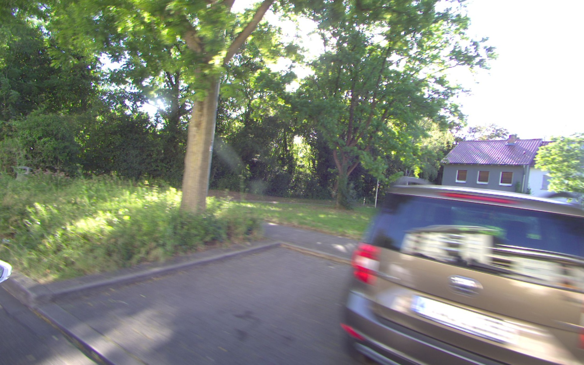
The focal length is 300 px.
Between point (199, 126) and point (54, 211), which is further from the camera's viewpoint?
point (199, 126)

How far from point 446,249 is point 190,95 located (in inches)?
199

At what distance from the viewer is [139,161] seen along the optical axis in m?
16.8

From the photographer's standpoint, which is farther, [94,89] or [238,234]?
[94,89]

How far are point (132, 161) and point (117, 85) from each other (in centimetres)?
884

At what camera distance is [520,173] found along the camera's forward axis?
3039 cm

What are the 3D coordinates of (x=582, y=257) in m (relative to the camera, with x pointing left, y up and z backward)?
(-1.59, -0.35, -1.65)

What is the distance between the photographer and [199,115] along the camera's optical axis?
6.41 m

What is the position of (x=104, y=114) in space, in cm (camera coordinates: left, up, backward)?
(931, 362, -1480)

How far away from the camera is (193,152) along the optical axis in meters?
6.42

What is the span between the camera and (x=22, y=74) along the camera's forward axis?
15922 millimetres

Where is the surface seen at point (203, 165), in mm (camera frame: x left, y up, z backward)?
(1943, 520, -6460)

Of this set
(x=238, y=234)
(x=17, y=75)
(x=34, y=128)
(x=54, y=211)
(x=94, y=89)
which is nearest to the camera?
(x=54, y=211)

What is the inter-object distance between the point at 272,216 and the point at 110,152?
10.8m

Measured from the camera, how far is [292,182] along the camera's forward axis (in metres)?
30.1

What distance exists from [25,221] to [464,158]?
127 feet

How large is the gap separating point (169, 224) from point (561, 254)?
5.11m

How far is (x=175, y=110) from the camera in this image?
70.2 ft

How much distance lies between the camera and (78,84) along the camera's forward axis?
18.2m

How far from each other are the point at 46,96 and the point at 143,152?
6794 millimetres

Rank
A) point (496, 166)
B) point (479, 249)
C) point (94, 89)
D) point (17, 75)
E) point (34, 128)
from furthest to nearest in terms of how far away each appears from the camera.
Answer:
point (496, 166), point (94, 89), point (17, 75), point (34, 128), point (479, 249)

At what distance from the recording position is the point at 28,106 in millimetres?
16586

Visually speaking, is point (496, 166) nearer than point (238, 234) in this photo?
No
